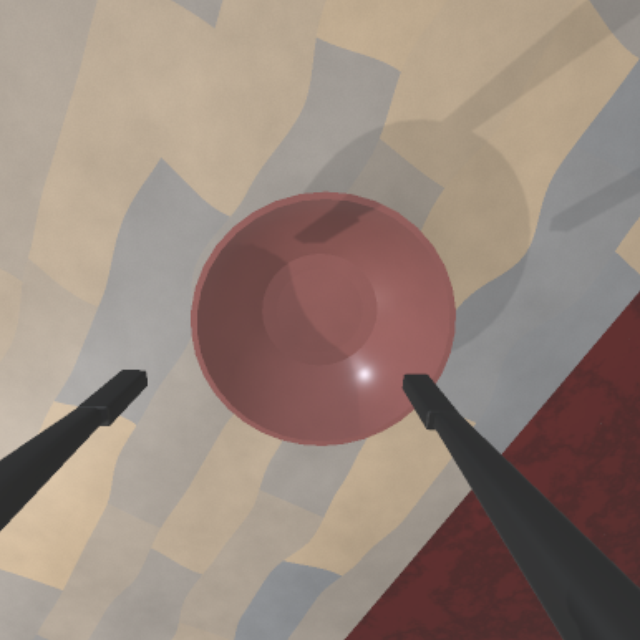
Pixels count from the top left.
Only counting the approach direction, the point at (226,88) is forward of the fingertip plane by 7.7 cm.
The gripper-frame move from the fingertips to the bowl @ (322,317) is 2.3 cm right, 0.6 cm up and 7.4 cm forward.
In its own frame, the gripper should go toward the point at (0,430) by 19.4 cm left and 7.3 cm down.
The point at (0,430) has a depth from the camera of 23.7 cm.
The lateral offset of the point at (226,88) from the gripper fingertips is 2.8 cm left.
